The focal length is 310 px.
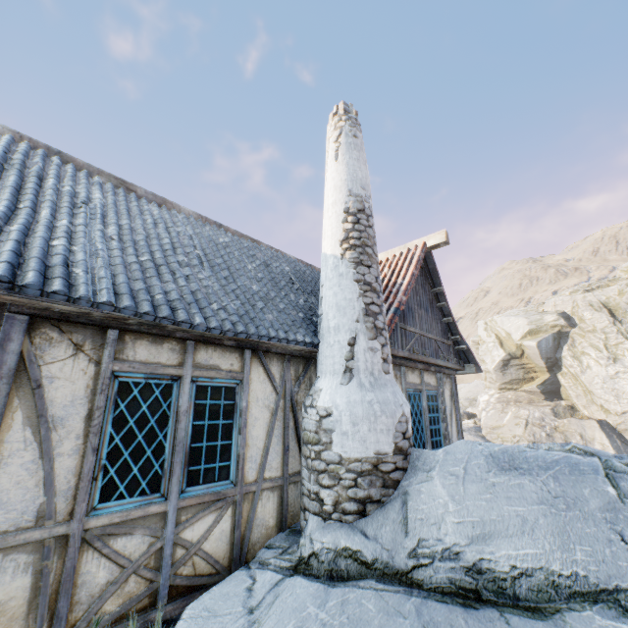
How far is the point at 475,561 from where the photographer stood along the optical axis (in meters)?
3.04

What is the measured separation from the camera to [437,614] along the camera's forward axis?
257 centimetres

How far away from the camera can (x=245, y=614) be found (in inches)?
111

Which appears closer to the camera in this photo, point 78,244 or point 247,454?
point 78,244

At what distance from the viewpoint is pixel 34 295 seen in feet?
8.84

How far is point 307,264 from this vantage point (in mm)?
9078

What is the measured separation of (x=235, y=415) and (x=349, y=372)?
1708 millimetres

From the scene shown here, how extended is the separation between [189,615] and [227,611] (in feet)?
1.13

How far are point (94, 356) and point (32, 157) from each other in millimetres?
3609

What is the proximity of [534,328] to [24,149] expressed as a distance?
3764 cm

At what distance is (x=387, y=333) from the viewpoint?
509cm

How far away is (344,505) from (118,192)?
6.12 m

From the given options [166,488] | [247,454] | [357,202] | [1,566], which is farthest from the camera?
[357,202]

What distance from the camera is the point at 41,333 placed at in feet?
9.68

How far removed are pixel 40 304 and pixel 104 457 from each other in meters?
1.58

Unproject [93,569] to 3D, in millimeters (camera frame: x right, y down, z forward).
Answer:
(-2024, 2348, 2885)

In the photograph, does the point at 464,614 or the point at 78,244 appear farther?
the point at 78,244

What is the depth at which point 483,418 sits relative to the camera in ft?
102

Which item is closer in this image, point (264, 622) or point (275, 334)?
point (264, 622)

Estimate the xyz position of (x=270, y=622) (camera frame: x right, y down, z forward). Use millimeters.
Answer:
(-365, 2578, 2623)

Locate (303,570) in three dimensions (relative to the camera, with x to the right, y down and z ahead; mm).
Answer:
(-117, 2922, 3576)

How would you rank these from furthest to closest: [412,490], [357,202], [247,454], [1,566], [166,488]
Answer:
1. [357,202]
2. [247,454]
3. [412,490]
4. [166,488]
5. [1,566]

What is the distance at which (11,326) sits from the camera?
2779mm
